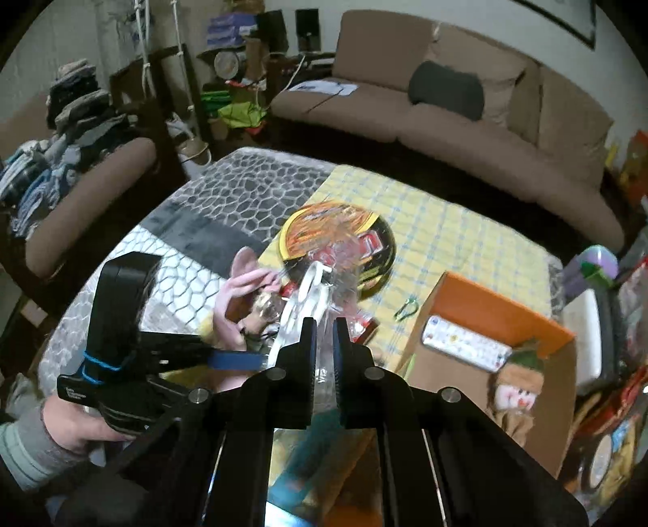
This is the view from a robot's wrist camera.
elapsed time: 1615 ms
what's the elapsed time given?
The elapsed time is 1615 ms.
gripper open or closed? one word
Open
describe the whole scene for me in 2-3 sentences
A living room with brown sofas around a table covered in patterned cloths. The table holds a round black and yellow package, something pink, and an open cardboard box with a white remote and a small doll in it. Black gripper parts fill the bottom of the view, and a person's hand is at the left holding a black device.
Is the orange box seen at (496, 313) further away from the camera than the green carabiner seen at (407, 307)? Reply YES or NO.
NO.
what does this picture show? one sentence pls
A black gripper reaches over a cluttered table in a living room, with brown sofas behind it and an open cardboard box on the right.
